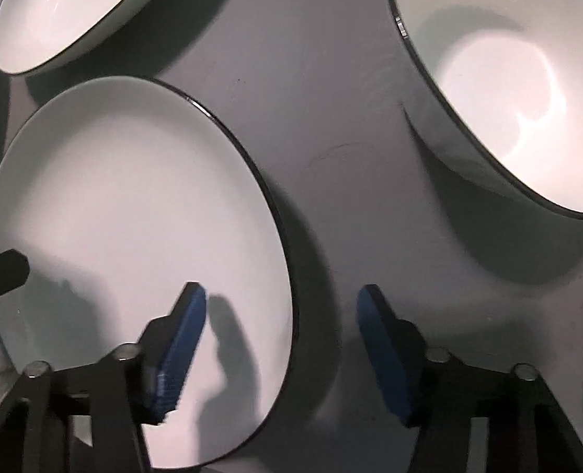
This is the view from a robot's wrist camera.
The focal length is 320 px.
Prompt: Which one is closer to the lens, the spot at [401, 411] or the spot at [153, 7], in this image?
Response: the spot at [401, 411]

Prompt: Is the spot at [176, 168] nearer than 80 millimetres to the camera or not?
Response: no

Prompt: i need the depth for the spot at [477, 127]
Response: 104 millimetres

